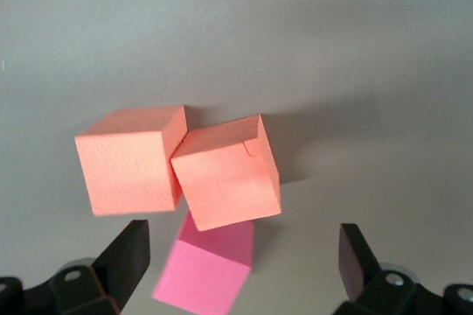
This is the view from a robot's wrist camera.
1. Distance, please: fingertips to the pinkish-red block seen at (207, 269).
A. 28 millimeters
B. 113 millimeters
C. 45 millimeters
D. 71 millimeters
B.
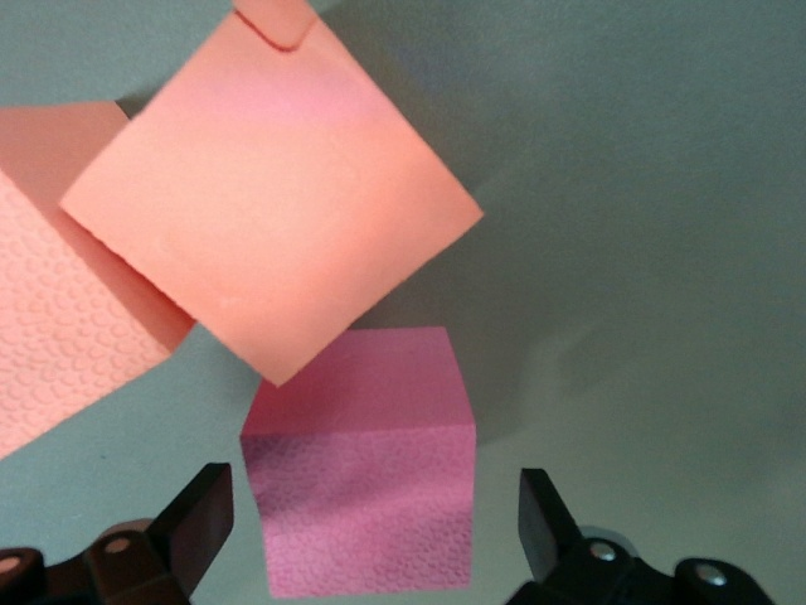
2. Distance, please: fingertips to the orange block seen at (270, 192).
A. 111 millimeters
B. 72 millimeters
A.
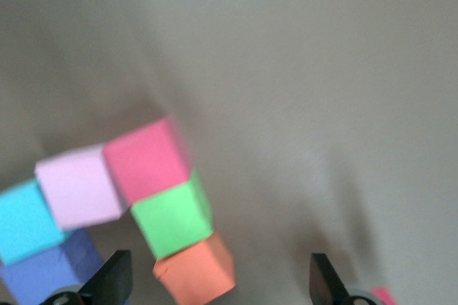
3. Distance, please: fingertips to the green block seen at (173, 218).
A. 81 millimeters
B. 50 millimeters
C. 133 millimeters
C.
